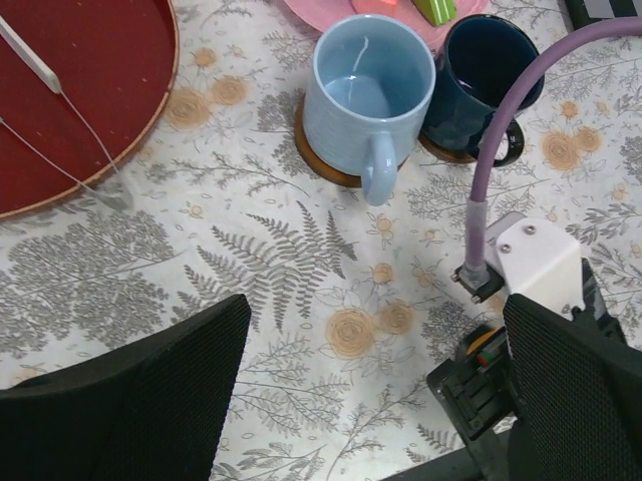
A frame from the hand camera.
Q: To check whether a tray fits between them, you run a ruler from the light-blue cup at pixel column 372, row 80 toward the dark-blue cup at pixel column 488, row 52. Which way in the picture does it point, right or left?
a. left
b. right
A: b
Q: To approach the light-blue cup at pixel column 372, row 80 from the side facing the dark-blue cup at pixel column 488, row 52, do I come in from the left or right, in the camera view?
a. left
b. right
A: b
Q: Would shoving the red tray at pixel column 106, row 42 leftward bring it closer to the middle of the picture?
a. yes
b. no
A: b
